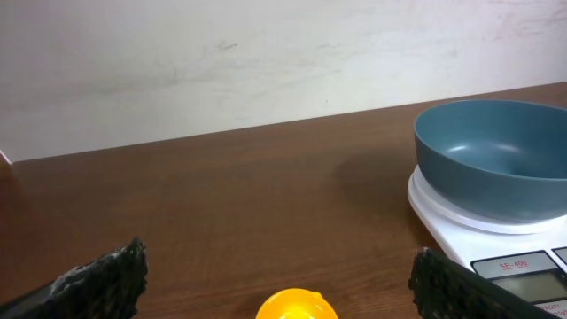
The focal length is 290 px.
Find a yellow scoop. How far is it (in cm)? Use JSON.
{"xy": [296, 304], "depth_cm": 23.0}
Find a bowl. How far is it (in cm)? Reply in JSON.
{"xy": [491, 142], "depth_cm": 34.9}
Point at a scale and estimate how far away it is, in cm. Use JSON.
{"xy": [512, 252], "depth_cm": 25.4}
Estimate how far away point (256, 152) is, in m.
0.520
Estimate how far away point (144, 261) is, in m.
0.096
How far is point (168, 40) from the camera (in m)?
0.529
